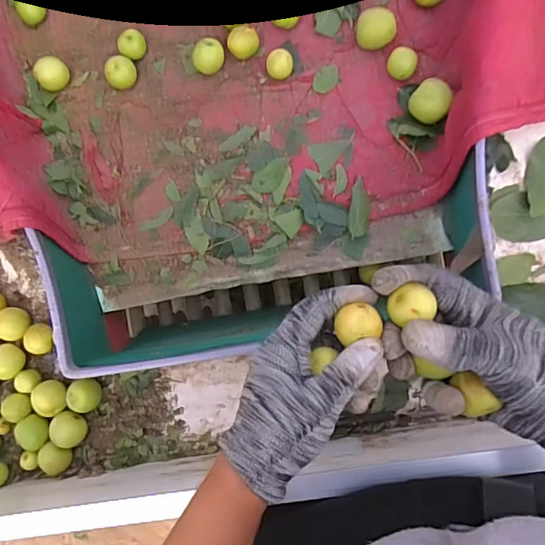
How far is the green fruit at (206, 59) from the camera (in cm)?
49.9
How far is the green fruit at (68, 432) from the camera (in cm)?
50.6
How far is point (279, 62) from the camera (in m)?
0.48
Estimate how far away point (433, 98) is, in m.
0.46
